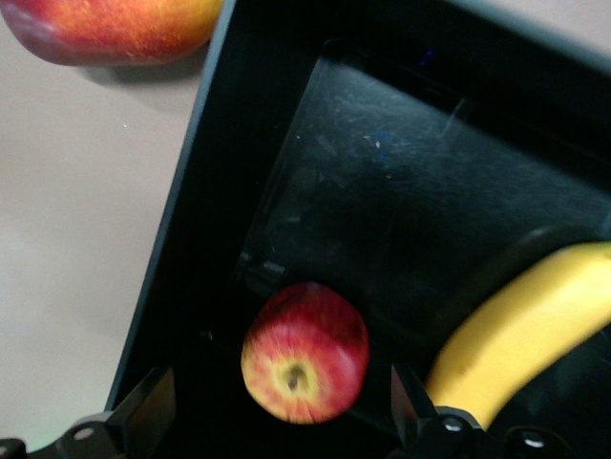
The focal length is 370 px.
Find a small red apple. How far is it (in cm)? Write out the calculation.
Position in the image: (306, 341)
Endpoints: (271, 413), (343, 299)
Apparent span = sqrt((343 - 271)**2 + (413 - 299)**2) = 135 px
True span ~ 7.5 cm
Distance from the camera = focal length * true span / apparent span = 370 * 7.5 / 135 = 20.6 cm
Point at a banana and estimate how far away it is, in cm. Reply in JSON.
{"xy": [557, 305], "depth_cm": 18.7}
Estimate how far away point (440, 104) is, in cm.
19.5
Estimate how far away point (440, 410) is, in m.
0.130
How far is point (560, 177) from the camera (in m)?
0.194
